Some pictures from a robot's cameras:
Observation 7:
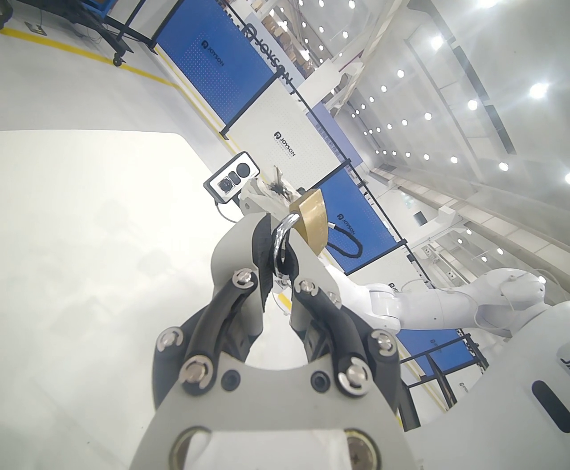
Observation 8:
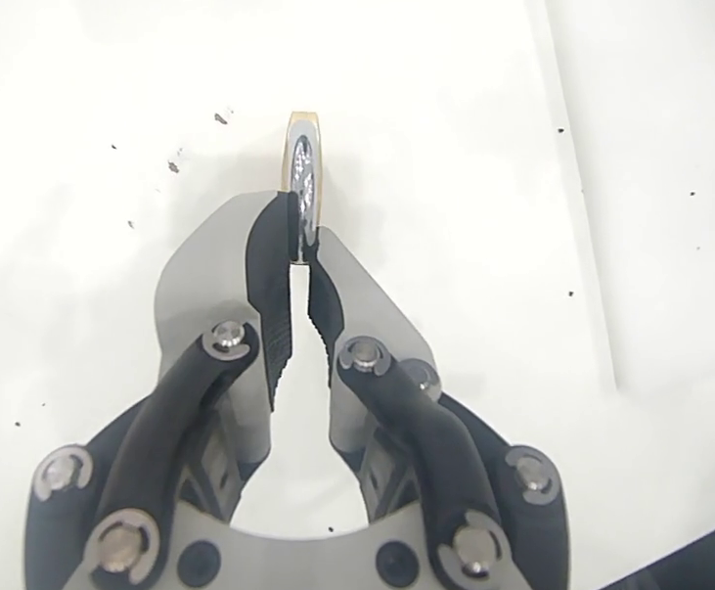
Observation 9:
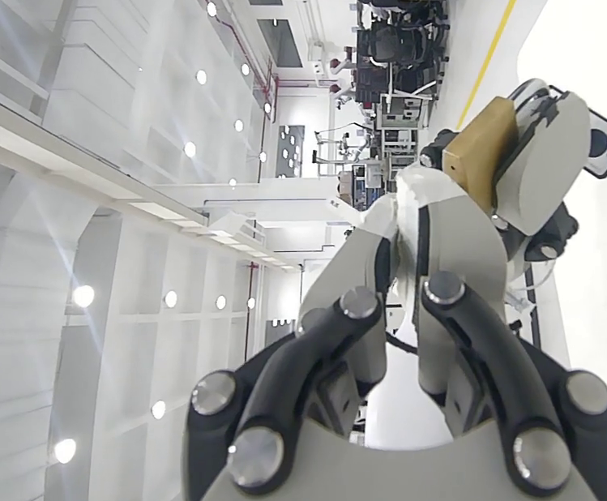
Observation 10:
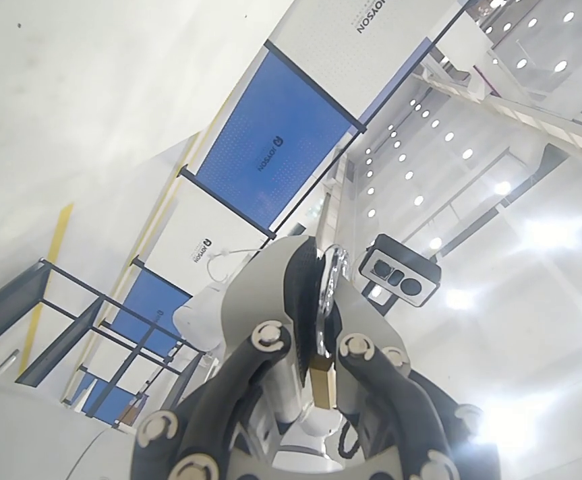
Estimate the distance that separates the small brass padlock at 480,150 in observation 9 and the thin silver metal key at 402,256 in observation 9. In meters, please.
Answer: 0.05 meters
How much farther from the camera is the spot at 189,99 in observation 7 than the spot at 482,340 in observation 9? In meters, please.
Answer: 2.75 meters
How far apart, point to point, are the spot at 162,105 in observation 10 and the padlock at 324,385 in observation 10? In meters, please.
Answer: 0.38 meters
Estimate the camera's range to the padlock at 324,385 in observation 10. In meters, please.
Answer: 0.11 meters
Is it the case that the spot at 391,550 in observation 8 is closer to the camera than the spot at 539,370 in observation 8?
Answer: yes
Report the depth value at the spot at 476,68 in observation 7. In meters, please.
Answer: 3.86 meters
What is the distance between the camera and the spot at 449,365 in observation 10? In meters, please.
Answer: 5.19 meters
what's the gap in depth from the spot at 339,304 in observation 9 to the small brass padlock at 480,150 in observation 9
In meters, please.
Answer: 0.03 meters
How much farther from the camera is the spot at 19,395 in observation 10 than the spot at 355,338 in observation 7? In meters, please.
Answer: 0.36 meters
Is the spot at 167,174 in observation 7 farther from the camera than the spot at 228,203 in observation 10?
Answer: no
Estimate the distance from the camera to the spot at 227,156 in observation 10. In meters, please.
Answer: 3.27 meters
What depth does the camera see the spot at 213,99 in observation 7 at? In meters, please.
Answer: 2.79 meters
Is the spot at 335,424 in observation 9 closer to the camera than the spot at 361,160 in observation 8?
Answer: yes
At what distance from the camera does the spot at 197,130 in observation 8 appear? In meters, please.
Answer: 0.15 meters
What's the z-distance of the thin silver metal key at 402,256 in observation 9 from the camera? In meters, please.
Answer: 0.11 meters
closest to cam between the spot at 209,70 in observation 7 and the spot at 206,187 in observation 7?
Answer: the spot at 206,187 in observation 7
